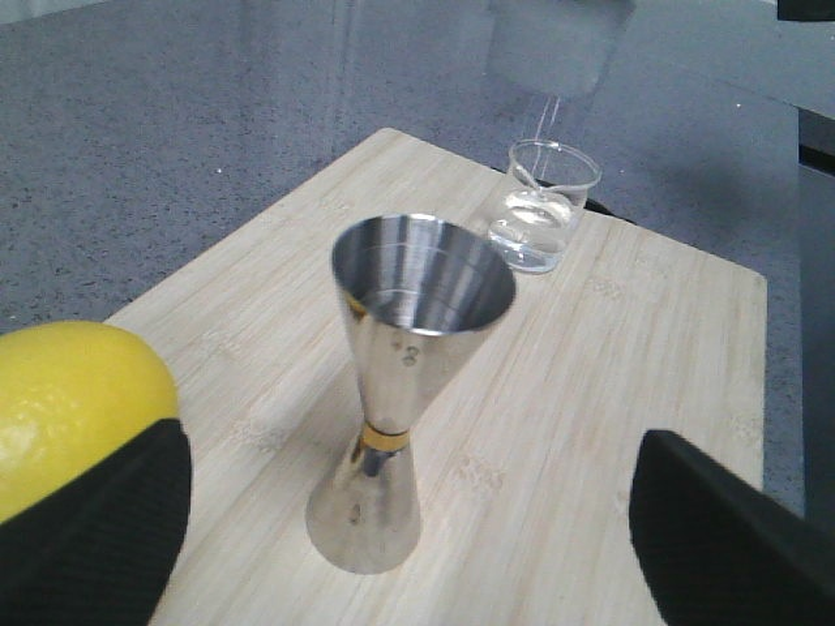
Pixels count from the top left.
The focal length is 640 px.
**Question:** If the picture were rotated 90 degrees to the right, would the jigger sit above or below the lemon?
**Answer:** below

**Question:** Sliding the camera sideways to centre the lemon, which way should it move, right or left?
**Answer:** left

